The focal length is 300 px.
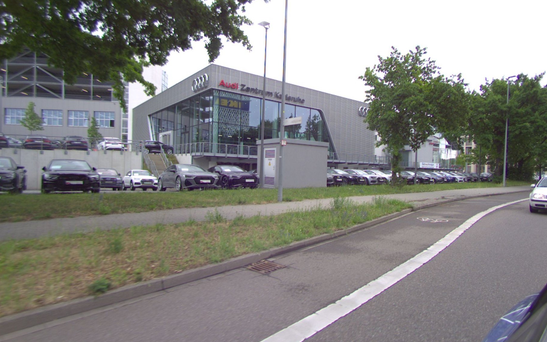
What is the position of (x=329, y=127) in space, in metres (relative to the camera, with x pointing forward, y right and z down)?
(42.40, 7.97, -5.86)

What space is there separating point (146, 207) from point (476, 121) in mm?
30955

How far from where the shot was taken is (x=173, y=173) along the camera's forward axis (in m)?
14.9

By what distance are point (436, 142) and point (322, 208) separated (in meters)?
72.2

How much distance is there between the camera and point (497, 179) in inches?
1249

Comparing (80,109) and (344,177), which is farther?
(80,109)

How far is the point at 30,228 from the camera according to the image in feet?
20.0

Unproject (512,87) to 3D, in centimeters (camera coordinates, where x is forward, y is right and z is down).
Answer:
(2903, 2295, -772)

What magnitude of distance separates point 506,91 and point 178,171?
3309 cm

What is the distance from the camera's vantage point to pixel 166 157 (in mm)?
33832

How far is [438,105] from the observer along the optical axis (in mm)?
17262

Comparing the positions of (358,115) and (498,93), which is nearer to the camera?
(498,93)

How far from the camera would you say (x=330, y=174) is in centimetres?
1973

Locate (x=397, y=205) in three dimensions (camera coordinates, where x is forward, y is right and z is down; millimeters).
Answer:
(10790, 4440, 1183)

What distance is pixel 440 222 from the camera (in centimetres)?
870

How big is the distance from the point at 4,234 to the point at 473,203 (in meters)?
16.4

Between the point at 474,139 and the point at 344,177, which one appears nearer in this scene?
the point at 344,177

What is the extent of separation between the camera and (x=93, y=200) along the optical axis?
8.77 metres

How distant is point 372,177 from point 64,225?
20.3 m

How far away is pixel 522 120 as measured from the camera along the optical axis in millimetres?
28460

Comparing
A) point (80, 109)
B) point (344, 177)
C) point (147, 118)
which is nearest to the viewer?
point (344, 177)

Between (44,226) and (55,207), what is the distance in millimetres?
1801

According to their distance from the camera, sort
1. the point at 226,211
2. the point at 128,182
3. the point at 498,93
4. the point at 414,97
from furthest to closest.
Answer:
1. the point at 498,93
2. the point at 128,182
3. the point at 414,97
4. the point at 226,211
